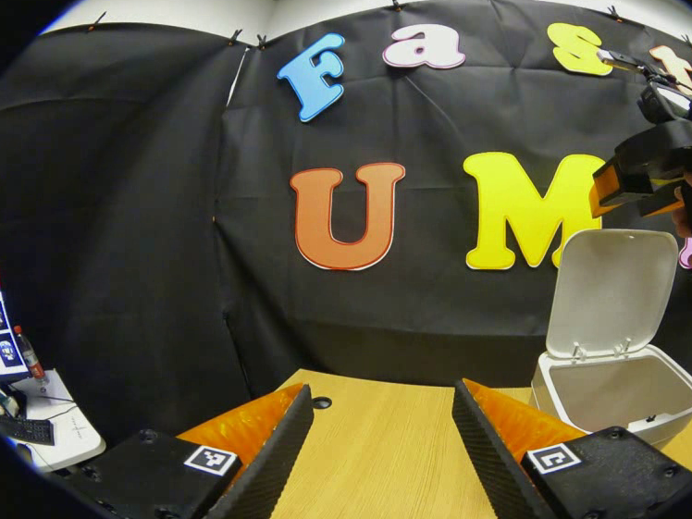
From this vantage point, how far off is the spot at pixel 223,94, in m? 0.776 m
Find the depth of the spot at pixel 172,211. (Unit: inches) 27.2 in
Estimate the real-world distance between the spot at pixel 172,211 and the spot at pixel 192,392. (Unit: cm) 57.3 cm
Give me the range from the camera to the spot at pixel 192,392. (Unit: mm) 699 mm
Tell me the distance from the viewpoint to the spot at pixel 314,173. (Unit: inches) 28.5 in
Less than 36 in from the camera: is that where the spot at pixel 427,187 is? yes
